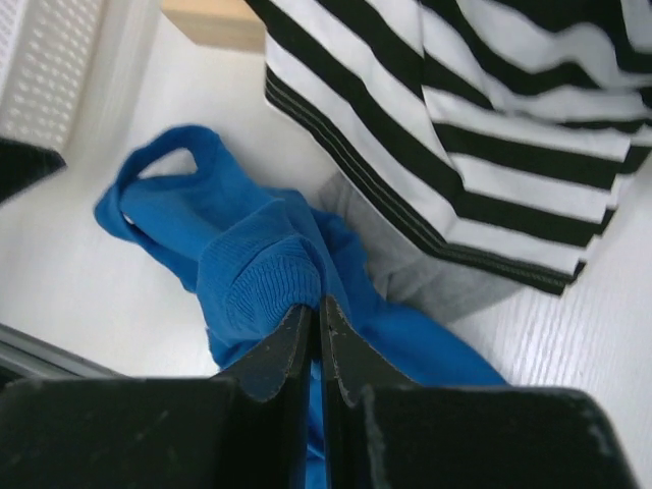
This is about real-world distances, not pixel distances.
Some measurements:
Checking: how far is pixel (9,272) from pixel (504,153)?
Approximately 46.7 centimeters.
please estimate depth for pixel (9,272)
Approximately 40.2 centimeters.
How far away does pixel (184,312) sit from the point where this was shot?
Approximately 34.1 centimeters.
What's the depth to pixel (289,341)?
Approximately 9.8 centimeters.
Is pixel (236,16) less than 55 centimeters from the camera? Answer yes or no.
Yes.
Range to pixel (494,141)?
Approximately 23.8 centimeters.
